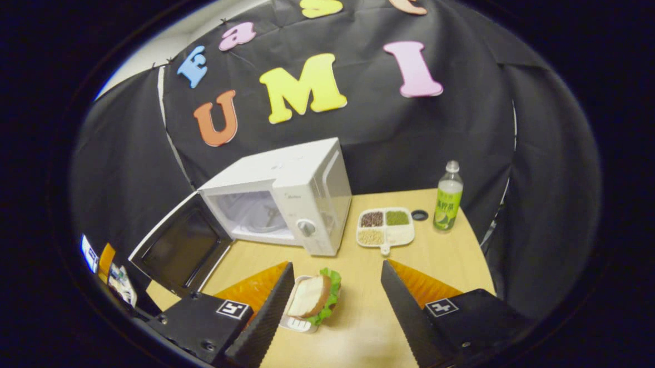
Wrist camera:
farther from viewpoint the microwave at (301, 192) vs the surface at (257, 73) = surface at (257, 73)
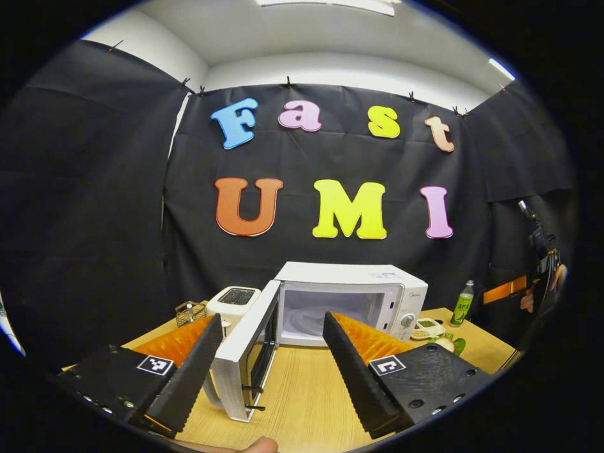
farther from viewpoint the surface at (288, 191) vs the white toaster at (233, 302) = surface at (288, 191)
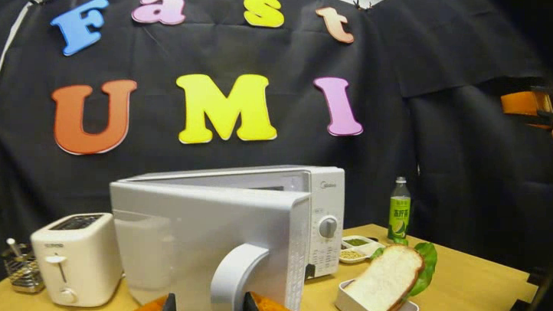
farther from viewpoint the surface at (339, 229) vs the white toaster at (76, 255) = surface at (339, 229)
